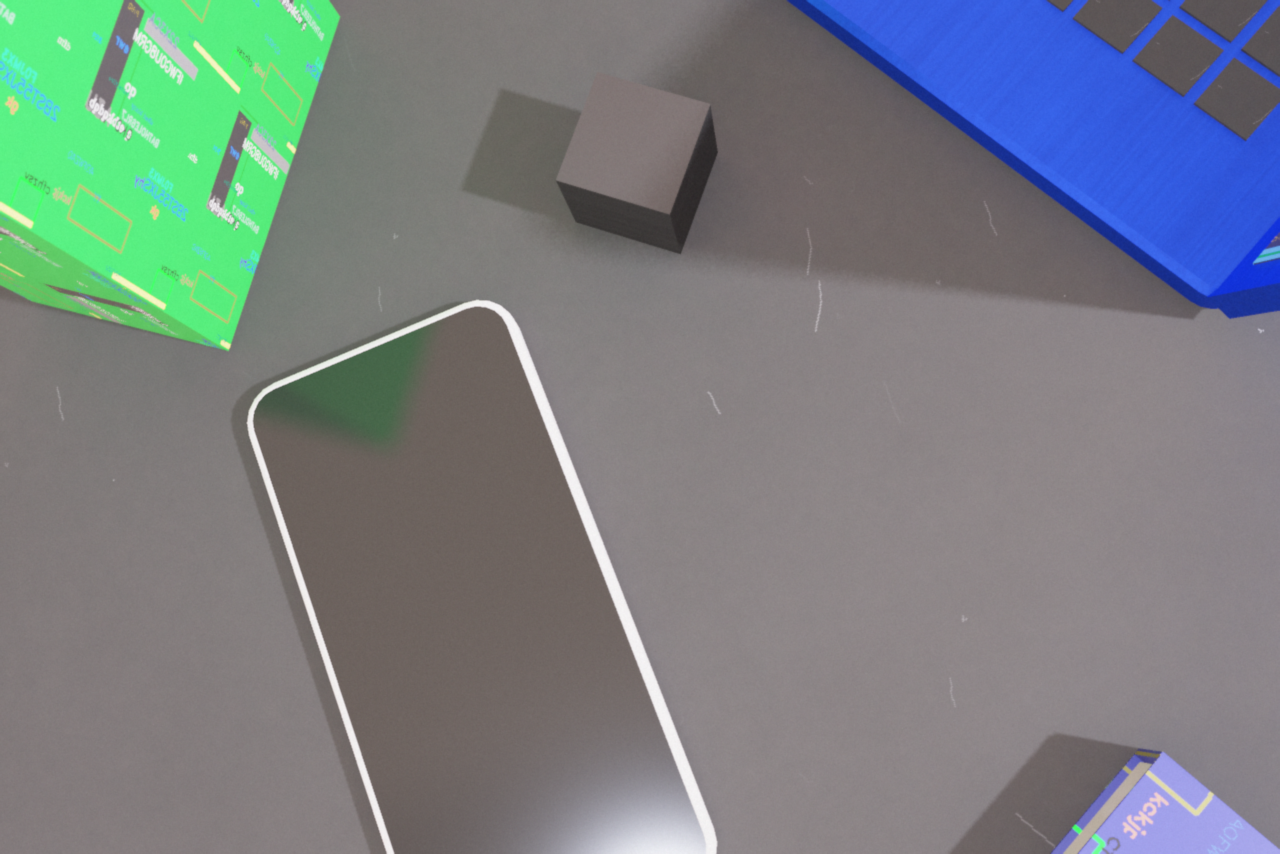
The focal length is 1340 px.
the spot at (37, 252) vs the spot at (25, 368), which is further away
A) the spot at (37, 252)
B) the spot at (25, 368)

B)

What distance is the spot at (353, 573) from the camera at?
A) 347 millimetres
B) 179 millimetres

A)

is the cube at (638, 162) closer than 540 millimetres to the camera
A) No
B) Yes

B)

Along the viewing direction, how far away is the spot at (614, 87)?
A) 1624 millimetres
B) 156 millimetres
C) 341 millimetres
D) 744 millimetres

C)

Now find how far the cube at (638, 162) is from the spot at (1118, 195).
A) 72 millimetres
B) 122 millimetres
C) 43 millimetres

B)

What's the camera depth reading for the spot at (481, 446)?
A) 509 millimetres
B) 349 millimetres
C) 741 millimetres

B)

